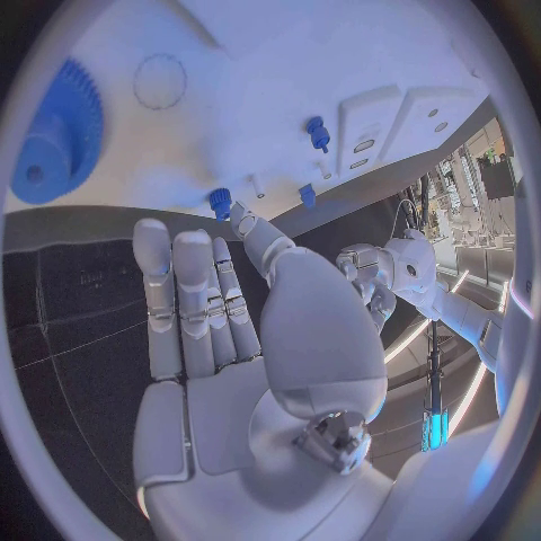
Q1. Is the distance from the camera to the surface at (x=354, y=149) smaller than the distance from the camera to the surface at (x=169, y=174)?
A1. No

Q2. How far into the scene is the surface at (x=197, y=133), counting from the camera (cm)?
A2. 7.0 cm

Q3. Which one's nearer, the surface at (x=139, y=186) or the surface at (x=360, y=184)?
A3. The surface at (x=139, y=186)

